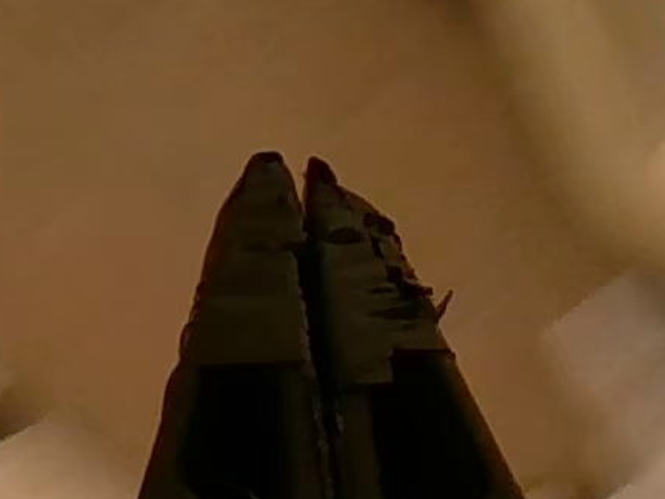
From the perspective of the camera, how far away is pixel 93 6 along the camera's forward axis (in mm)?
605

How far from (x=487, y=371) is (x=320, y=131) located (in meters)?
0.286

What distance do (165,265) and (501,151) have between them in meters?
0.272

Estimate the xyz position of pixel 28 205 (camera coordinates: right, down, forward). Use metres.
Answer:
(-0.204, -0.029, 0.641)

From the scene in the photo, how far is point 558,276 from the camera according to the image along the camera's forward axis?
858mm

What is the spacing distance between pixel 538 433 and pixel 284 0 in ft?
1.571

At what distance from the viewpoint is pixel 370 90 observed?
711 millimetres

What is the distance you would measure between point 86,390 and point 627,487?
19.40 inches

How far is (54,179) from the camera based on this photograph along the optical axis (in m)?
0.641

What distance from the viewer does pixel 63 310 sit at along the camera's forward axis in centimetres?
68.4

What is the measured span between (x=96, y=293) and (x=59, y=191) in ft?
0.274

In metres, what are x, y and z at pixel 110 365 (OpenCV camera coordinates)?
(-0.166, 0.086, 0.718)

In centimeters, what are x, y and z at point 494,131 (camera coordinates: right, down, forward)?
(11.8, -8.9, 77.0)

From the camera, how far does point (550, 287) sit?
86.0cm

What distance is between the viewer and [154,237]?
689mm

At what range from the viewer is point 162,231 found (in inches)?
27.19

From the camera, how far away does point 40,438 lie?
2.353 feet
